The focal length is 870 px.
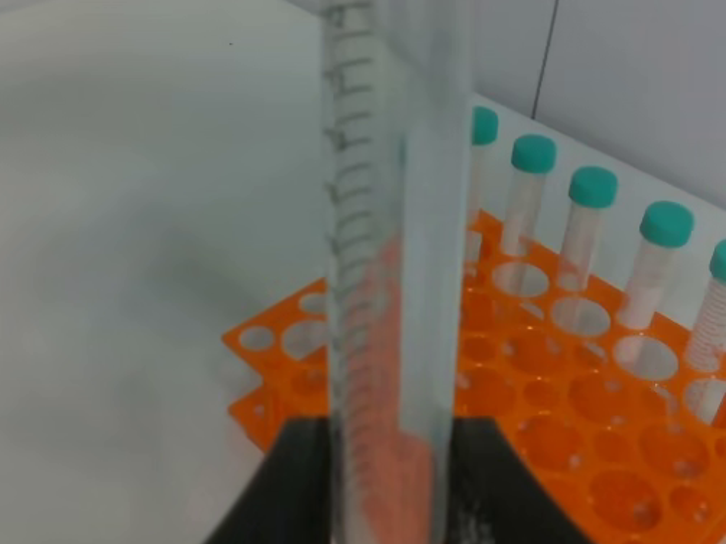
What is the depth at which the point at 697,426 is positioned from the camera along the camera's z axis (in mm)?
367

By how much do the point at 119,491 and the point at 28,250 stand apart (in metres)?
0.186

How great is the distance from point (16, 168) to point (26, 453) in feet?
1.694

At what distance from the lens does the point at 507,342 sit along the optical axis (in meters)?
0.398

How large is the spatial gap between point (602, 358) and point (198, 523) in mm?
192

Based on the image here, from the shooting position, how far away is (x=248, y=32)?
0.751m

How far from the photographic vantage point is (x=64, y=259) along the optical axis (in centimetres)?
50.9

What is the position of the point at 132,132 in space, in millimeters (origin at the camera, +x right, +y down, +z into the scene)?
(-165, -100, 619)

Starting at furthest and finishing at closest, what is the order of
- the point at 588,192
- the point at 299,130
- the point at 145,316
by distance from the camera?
the point at 299,130 > the point at 145,316 > the point at 588,192

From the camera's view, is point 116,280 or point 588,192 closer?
point 588,192

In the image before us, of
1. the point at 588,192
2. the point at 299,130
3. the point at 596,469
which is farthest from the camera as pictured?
the point at 299,130

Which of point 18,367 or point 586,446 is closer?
point 586,446

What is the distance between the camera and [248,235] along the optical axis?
53.6cm

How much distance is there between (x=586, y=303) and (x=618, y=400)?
0.064m

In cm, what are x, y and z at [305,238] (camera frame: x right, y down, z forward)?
(-3.6, -2.1, 53.7)

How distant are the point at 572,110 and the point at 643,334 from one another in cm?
27.6

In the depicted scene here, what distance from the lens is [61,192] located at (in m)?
0.558

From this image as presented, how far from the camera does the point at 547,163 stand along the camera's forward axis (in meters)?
0.411

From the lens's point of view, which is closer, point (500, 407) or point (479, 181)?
point (500, 407)

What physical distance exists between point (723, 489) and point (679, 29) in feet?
1.632

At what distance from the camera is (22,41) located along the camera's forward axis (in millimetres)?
712

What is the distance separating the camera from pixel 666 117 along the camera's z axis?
0.582 m

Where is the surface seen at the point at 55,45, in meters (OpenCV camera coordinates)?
(-0.251, -0.185, 0.711)
